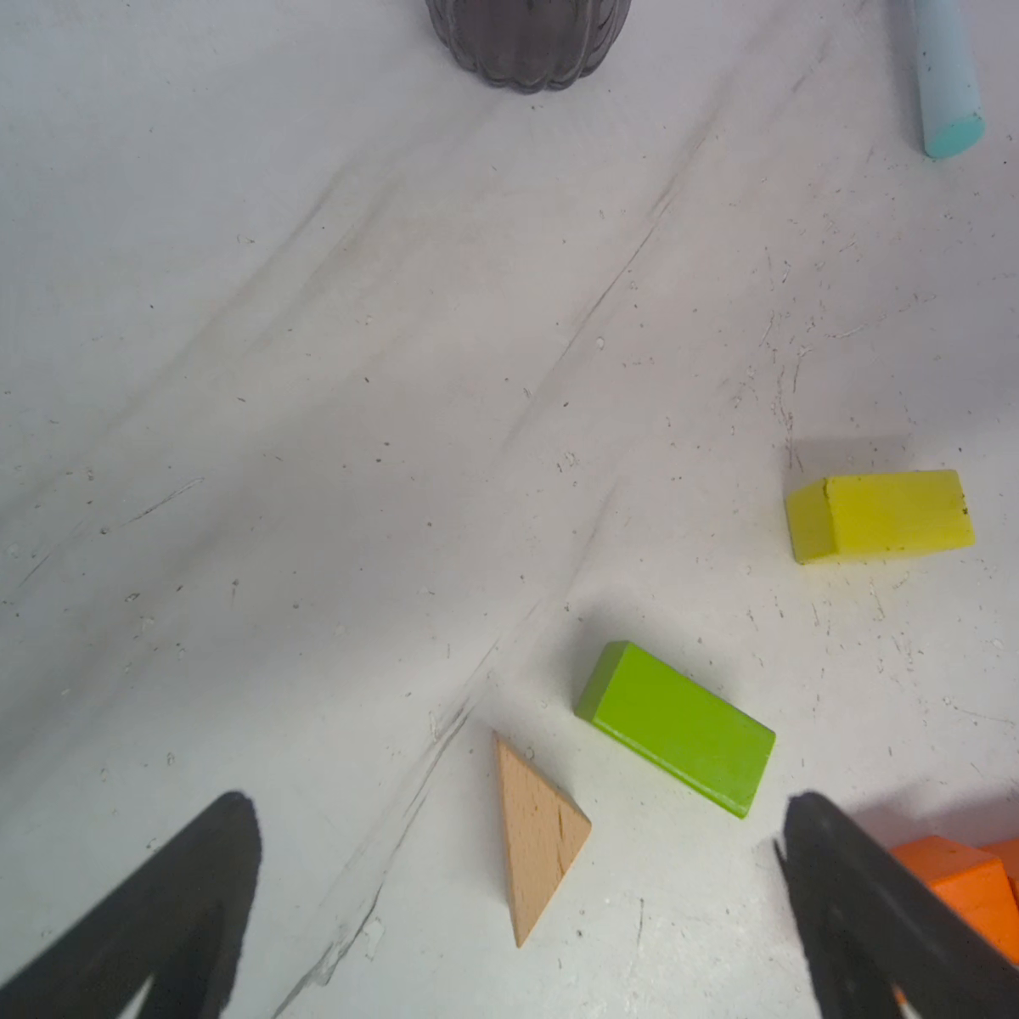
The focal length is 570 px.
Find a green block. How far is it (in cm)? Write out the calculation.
Location: (640, 702)
Opposite edges: (655, 763), (702, 689)
Span in pixels = sqrt((702 - 655)**2 + (763 - 689)**2) = 88 px
Real span ~ 2.8 cm
Depth = focal length * real span / span in pixels = 570 * 2.8 / 88 = 18.1 cm
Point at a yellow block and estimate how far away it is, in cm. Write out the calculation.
Location: (867, 515)
Opposite edges: (877, 474), (882, 557)
Span in pixels = sqrt((882 - 877)**2 + (557 - 474)**2) = 83 px
Real span ~ 3.1 cm
Depth = focal length * real span / span in pixels = 570 * 3.1 / 83 = 21.3 cm
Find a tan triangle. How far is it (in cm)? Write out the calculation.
Location: (544, 825)
Opposite edges: (505, 841), (587, 834)
Span in pixels = sqrt((587 - 505)**2 + (841 - 834)**2) = 82 px
Real span ~ 2.7 cm
Depth = focal length * real span / span in pixels = 570 * 2.7 / 82 = 18.8 cm
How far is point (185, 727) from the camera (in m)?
0.204
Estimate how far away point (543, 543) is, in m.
0.235
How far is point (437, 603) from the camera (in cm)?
22.5
